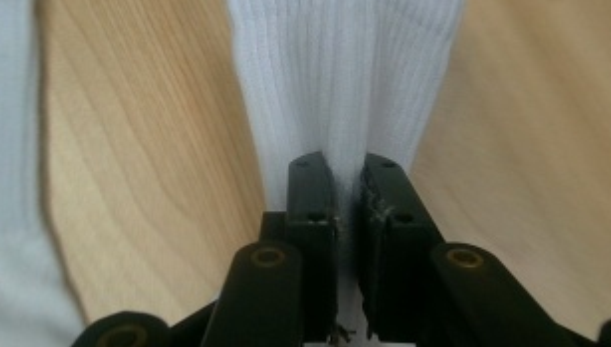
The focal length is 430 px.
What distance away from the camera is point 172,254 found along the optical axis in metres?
0.142

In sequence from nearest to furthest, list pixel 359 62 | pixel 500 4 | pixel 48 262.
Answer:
pixel 359 62
pixel 48 262
pixel 500 4

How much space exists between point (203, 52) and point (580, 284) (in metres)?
0.152

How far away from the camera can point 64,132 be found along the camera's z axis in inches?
5.63

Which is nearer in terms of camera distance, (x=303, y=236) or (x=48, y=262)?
(x=303, y=236)

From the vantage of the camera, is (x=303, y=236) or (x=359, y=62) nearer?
(x=303, y=236)

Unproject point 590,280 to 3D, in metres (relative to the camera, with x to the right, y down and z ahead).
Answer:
(0.098, 0.037, 0.150)

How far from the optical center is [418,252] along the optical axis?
3.01 inches

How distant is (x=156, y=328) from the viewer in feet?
0.197

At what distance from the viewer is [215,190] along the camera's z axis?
0.475 ft

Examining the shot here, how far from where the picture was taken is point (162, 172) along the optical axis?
0.144 m

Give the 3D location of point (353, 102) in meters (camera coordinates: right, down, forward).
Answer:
(0.011, -0.017, 0.102)

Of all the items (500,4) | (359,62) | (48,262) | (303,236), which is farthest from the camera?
(500,4)

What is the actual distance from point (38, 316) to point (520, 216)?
162mm

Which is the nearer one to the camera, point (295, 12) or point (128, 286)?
point (295, 12)

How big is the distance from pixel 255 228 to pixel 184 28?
73 mm

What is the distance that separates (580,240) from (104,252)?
0.162 m

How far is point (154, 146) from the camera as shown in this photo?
14.5 cm

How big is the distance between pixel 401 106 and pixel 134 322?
0.086 meters

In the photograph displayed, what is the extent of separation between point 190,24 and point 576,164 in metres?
0.144

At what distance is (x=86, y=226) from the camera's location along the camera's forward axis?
141mm

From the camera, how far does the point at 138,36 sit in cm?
14.8

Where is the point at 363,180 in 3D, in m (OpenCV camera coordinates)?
(0.013, 0.002, 0.097)
